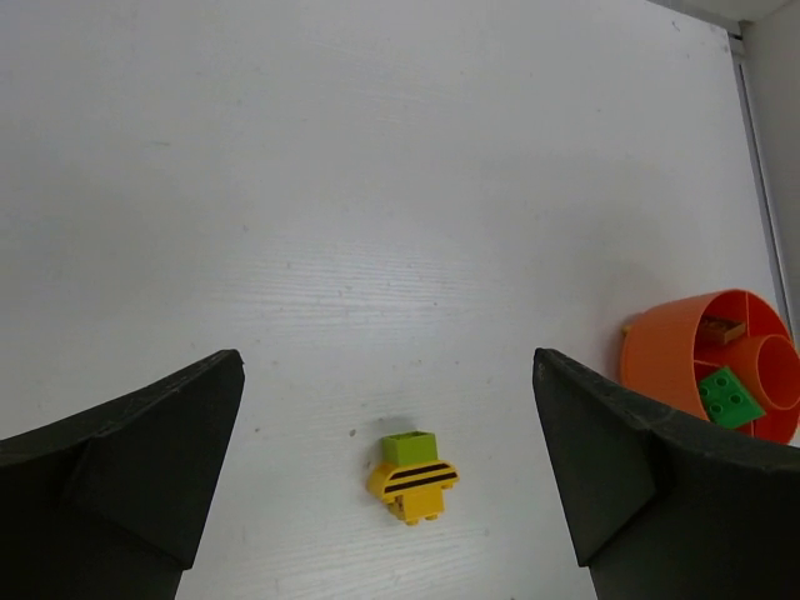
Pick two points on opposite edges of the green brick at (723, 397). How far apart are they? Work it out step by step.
Real size ≈ 4.8 cm
Edge pixels: (707, 377), (744, 424)
Apparent size = sqrt((744 - 707)^2 + (424 - 377)^2) = 60 px
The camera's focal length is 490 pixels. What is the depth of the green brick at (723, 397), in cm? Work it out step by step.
Depth = focal length * real size / apparent size = 490 * 4.8 / 60 = 39.2 cm
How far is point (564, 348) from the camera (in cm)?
46.4
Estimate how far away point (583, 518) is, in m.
0.11
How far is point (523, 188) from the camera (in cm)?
47.6
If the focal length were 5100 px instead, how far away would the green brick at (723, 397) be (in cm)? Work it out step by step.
Depth = focal length * real size / apparent size = 5100 * 4.8 / 60 = 408.0 cm
